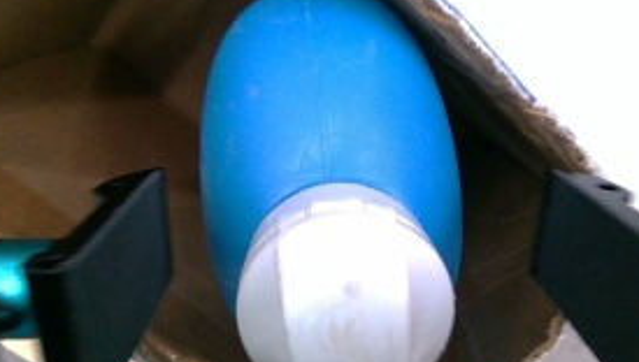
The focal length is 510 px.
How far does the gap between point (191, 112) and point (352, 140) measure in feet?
0.599

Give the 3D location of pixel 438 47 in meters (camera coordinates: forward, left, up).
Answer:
(0.106, -0.025, 0.028)

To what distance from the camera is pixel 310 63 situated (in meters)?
0.097

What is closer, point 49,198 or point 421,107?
point 421,107

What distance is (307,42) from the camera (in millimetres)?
100

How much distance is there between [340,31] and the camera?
0.331ft

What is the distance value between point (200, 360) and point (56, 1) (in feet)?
0.421

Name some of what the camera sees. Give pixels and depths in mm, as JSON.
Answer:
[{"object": "blue bottle", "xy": [328, 142], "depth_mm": 91}]

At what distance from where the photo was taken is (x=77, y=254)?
6.6cm

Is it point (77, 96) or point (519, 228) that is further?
point (77, 96)

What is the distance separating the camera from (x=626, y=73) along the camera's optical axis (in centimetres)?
26.7

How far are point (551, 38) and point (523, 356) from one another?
194 mm

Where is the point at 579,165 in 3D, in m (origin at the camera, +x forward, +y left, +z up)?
(0.087, -0.044, 0.003)

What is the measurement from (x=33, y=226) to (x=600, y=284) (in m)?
0.117

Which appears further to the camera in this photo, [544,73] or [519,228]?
[544,73]

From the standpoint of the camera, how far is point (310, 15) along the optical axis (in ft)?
0.339

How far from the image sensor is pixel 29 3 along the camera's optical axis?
147 mm

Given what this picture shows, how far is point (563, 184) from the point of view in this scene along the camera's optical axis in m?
0.085
